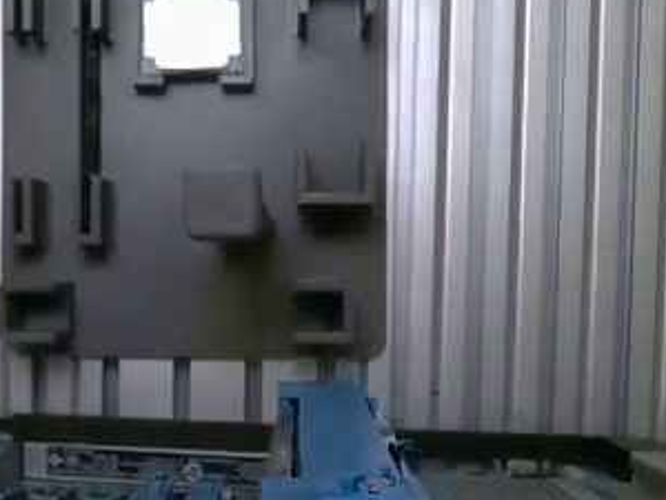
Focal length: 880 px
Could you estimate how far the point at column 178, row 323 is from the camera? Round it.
0.46 m.
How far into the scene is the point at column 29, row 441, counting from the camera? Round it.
0.44 m.
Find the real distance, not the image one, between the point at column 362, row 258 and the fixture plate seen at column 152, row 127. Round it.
0.13 m.
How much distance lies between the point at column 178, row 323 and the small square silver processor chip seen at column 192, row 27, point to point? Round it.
0.15 m.
